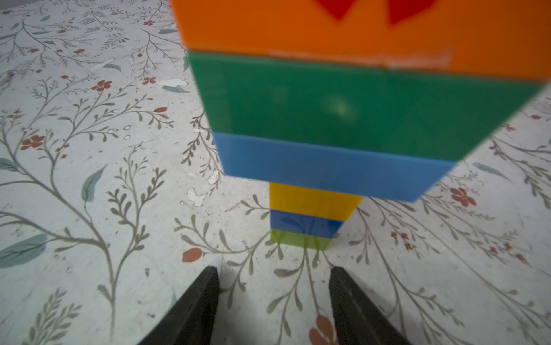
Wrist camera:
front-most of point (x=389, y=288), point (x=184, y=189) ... Point (x=389, y=288).
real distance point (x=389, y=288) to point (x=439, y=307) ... 0.9 inches.
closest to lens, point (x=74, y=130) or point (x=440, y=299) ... Point (x=440, y=299).
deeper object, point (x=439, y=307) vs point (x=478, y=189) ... Point (x=478, y=189).
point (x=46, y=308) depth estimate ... 3.7 inches.
